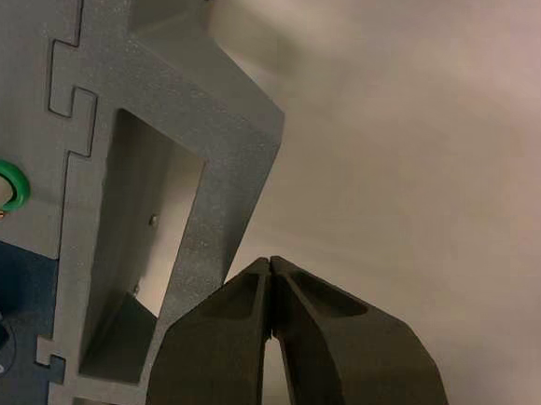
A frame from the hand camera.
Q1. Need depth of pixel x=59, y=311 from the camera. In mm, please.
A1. 119 mm

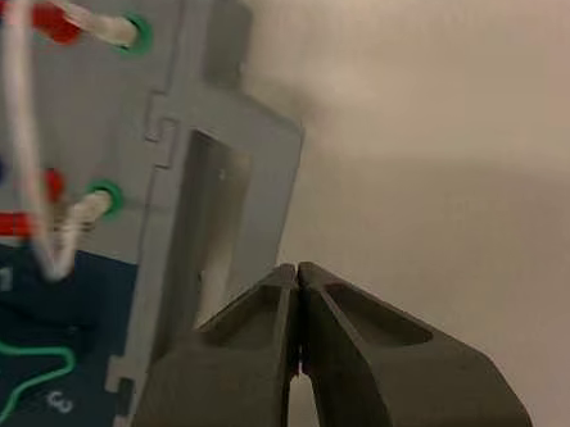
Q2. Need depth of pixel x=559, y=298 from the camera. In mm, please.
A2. 261 mm

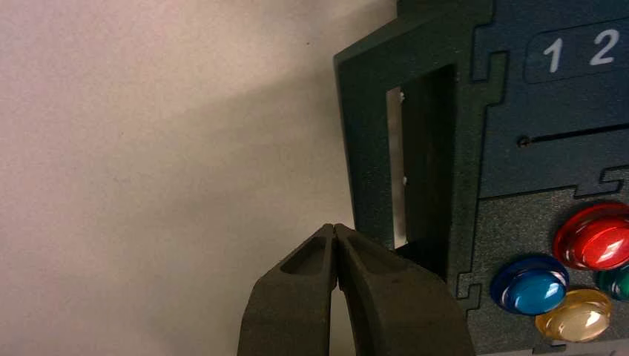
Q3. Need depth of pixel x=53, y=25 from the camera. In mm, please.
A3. 171 mm

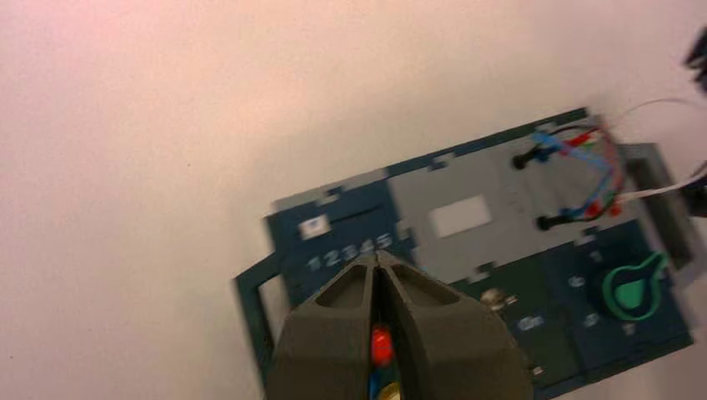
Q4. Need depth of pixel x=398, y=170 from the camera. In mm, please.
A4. 311 mm

